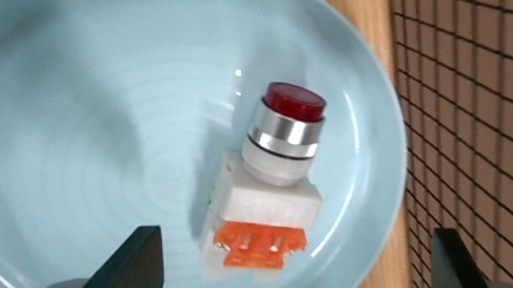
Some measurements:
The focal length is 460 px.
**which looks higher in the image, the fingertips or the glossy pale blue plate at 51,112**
the glossy pale blue plate at 51,112

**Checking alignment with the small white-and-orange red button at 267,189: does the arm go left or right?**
left

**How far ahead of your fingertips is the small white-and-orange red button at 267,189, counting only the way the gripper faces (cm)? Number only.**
1.2

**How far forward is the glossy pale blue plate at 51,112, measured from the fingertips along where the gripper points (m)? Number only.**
0.008

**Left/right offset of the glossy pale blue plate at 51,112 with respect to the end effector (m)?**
0.091 left

